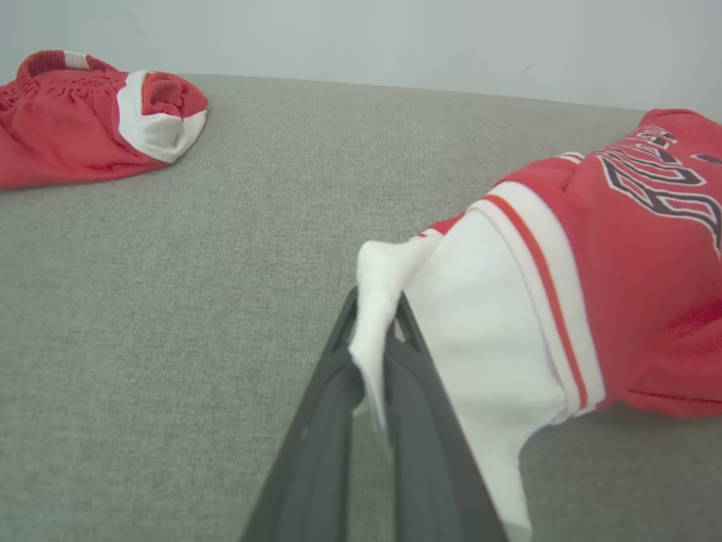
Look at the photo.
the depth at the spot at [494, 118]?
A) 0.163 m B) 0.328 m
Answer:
B)
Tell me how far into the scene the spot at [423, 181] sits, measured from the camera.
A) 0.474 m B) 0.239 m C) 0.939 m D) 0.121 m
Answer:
B)
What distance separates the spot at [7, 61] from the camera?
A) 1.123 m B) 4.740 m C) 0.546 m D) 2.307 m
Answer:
C)
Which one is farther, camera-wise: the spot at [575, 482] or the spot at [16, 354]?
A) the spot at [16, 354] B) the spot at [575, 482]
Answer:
A)
